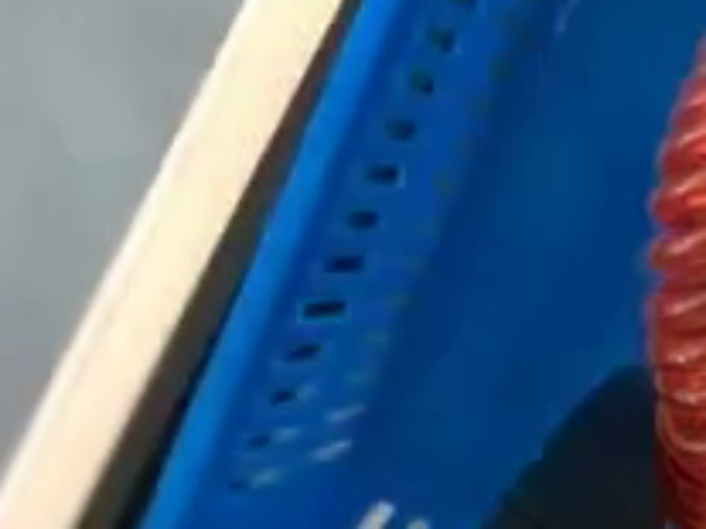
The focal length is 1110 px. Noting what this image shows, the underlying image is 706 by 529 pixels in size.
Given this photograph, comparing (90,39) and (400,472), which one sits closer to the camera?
(400,472)

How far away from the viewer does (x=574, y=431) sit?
88 millimetres

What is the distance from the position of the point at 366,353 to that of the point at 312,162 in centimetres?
4.8

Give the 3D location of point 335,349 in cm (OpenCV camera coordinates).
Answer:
(-0.2, 1.3, 17.1)

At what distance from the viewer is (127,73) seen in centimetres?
112.3

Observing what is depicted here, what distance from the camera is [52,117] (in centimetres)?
115.4

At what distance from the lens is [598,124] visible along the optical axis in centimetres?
18.2

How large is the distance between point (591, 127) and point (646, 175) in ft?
0.040

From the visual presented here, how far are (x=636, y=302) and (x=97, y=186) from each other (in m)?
1.006

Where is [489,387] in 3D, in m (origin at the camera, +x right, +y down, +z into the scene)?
(0.024, 0.021, 0.193)

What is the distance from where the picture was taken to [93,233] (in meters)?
1.149

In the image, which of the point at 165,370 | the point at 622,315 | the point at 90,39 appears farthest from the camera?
the point at 90,39

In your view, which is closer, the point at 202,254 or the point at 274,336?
the point at 274,336

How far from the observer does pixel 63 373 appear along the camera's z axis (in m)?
0.219

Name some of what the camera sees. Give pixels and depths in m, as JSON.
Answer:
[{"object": "blue bin", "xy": [533, 168], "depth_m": 0.186}]

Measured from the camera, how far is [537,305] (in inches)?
7.41

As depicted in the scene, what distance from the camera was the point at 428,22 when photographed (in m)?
0.148

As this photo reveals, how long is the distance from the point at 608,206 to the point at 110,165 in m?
0.995
